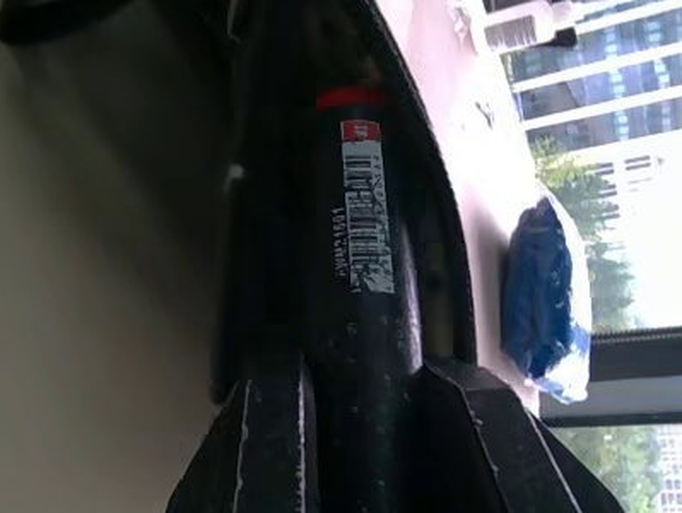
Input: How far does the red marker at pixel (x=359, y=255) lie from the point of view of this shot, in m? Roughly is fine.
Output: 0.10 metres
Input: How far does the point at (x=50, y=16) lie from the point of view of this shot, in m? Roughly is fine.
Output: 0.14 metres
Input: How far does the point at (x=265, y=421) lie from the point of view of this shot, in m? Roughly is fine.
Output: 0.07 metres
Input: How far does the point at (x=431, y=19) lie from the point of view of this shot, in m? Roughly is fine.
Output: 0.49 metres
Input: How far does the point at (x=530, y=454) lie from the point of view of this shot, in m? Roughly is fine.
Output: 0.07 metres
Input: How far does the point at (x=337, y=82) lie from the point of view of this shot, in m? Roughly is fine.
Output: 0.13 metres
